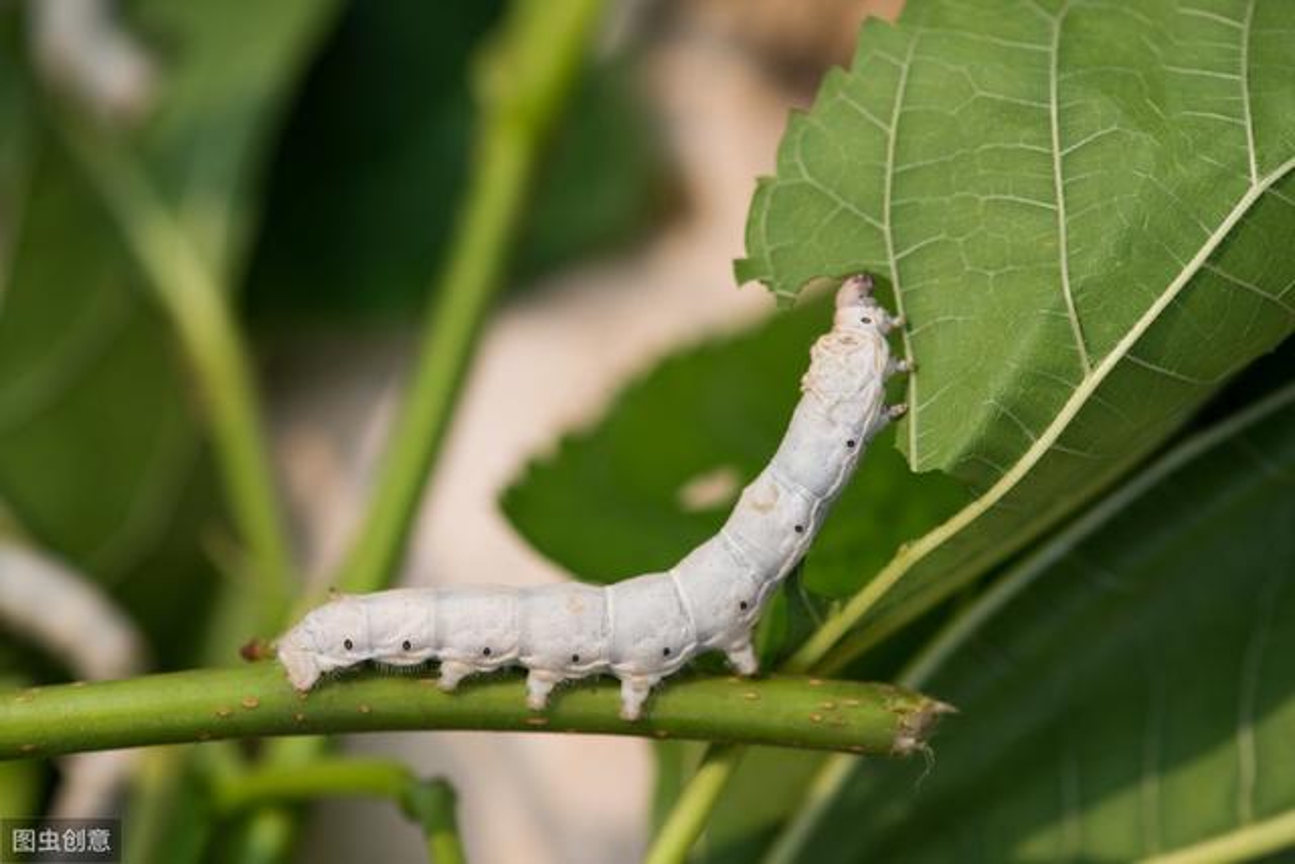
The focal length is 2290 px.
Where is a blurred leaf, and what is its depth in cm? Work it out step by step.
Position in the image: (715, 458)
Opposite edges: (504, 494), (945, 478)
Apparent span = √((945 - 504)² + (494 - 478)²) = 441 px
Real span ≈ 4.3 cm
Depth = focal length · real span / apparent span = 2290 · 4.3 / 441 = 22.3 cm
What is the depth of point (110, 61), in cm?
29.3
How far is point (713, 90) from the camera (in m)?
0.336
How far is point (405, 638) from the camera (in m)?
0.173
